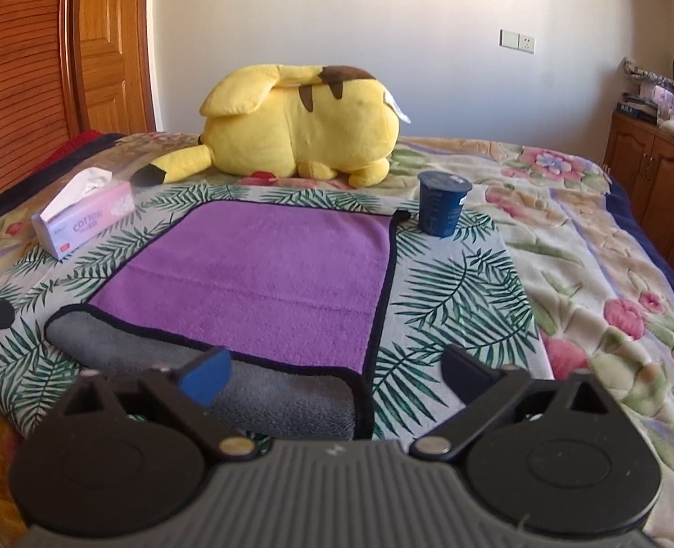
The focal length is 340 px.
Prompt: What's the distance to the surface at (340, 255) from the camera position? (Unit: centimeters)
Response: 34.6

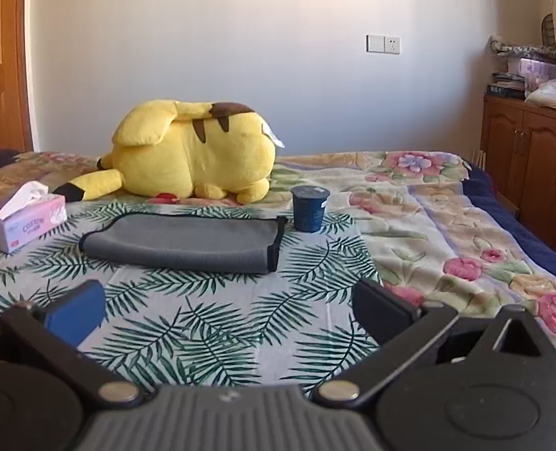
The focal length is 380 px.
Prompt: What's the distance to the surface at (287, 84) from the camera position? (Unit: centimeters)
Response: 170.1

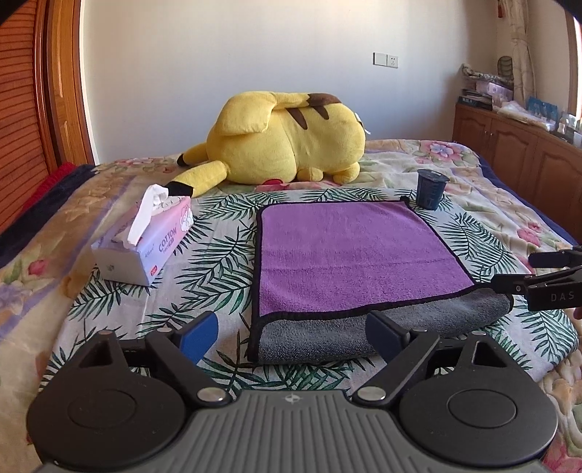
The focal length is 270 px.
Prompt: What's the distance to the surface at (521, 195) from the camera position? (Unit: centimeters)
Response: 104.9

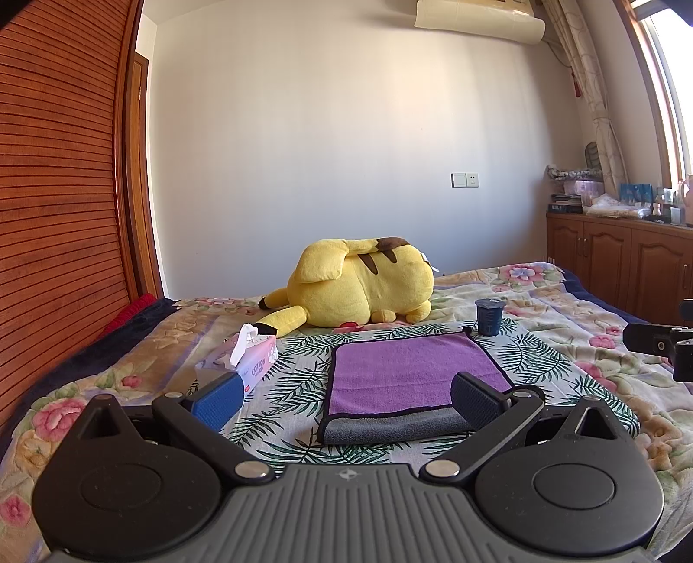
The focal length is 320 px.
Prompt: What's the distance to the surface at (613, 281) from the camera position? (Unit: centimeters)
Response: 120.0

